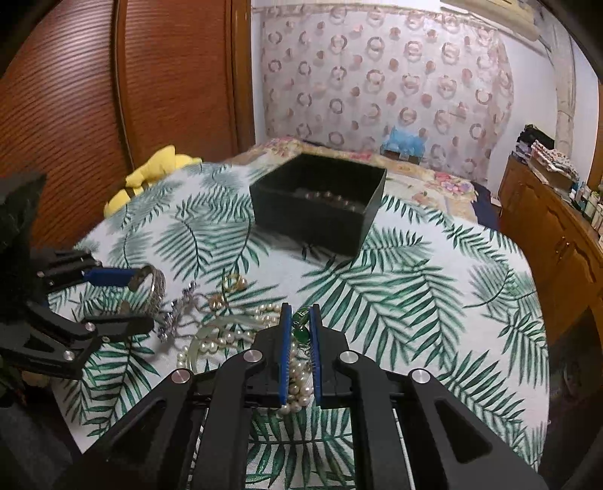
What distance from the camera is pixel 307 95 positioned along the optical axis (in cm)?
178.4

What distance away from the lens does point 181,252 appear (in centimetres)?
25.0

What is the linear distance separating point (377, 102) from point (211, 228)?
196.9 centimetres

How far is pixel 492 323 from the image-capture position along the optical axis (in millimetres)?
164

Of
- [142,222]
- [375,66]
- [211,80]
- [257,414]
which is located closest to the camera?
[257,414]

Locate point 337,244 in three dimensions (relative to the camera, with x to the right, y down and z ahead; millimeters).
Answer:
(38, -10, 235)

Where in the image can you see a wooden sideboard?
[558,241]

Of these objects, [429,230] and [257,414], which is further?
[429,230]

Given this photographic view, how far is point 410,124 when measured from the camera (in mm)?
1592

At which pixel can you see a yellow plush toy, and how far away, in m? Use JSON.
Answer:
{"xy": [151, 175], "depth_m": 0.622}

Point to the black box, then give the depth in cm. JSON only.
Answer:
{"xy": [320, 202], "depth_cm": 21.1}

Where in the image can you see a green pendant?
(302,332)

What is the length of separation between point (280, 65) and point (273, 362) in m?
2.417

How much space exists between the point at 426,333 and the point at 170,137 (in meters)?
1.207

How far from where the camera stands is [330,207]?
21.0cm

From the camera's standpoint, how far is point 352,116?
1760mm

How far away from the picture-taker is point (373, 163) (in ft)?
4.008

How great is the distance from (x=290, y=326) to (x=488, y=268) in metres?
0.264

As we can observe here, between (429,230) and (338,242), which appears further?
(429,230)

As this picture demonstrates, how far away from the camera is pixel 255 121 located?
6.999 ft

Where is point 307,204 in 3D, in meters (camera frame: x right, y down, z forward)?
(0.007, -0.048, 0.220)
